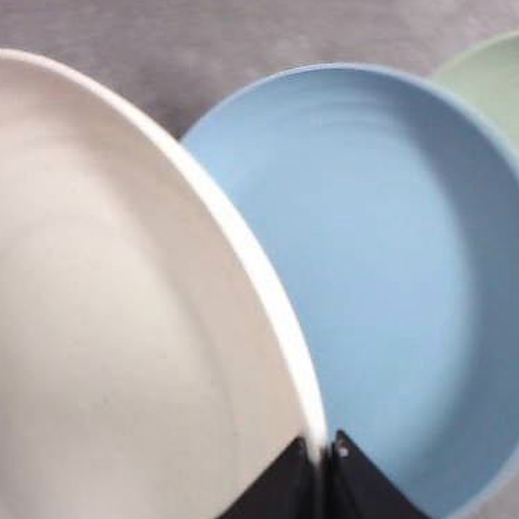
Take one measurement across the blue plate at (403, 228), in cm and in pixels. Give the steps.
True size ~ 17.2 cm
Edges: (309, 66), (514, 465)
Size in pixels = sqrt((514 - 309)**2 + (465 - 66)**2) = 449 px
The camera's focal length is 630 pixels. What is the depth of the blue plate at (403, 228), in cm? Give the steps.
Depth = focal length * true size / size in pixels = 630 * 17.2 / 449 = 24.1 cm
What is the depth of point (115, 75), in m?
0.41
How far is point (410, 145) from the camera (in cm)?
25.3
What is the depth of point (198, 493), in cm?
16.2
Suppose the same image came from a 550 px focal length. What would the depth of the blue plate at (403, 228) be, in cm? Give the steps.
Depth = focal length * true size / size in pixels = 550 * 17.2 / 449 = 21.1 cm
